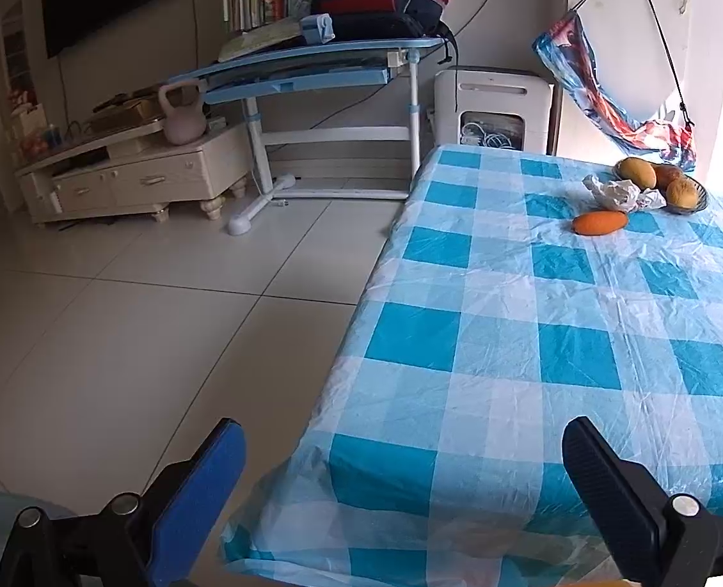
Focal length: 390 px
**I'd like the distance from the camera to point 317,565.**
234 mm or so.

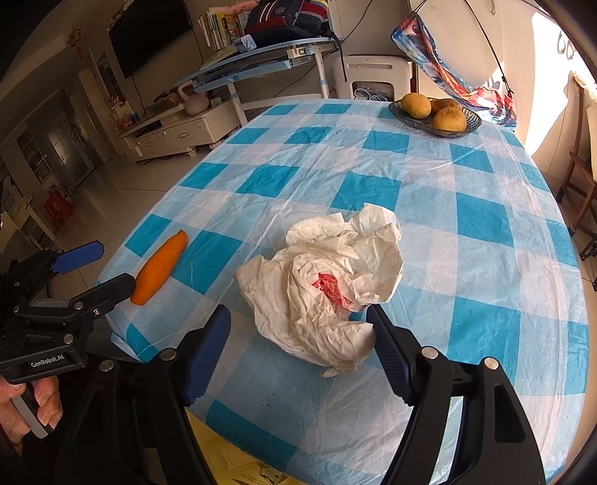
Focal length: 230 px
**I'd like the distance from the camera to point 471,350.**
93 mm or so.

